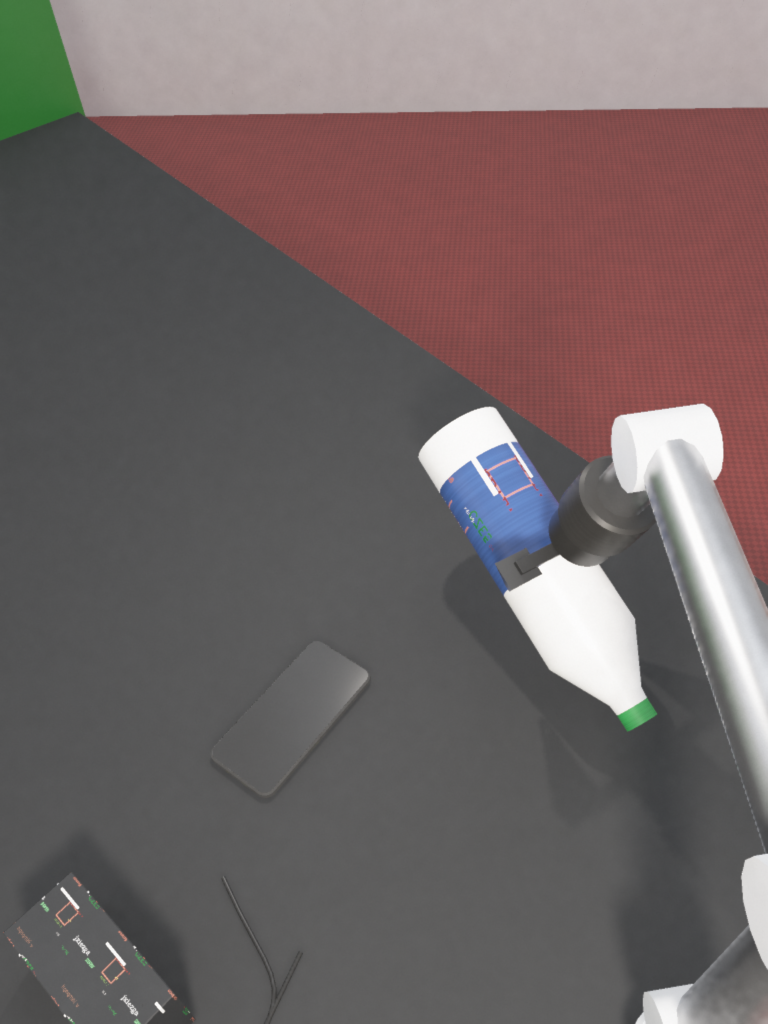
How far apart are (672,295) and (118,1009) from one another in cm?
230.8

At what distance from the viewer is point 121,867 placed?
2.556ft

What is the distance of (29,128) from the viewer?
5.777ft

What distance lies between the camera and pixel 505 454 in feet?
2.721

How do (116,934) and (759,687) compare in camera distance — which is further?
(116,934)

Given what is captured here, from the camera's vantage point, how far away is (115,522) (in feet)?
3.446

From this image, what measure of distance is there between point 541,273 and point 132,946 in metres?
2.281

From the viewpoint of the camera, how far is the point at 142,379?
122.3cm

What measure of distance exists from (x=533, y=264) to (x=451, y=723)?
2.053 meters

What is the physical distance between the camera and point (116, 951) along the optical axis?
66.7 centimetres

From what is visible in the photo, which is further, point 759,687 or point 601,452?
point 601,452

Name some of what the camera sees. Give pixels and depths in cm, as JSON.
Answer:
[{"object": "box", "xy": [91, 962], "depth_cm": 66.3}]

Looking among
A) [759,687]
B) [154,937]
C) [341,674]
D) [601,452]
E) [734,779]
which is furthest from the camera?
[601,452]

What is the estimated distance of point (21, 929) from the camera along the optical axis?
0.682 metres

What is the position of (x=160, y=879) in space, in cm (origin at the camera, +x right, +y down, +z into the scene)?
(-18.8, 31.0, 77.0)

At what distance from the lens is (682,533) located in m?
0.537

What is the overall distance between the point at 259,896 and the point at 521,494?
1.335ft

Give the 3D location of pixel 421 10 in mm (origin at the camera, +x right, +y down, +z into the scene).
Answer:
(127, -1702, 3101)
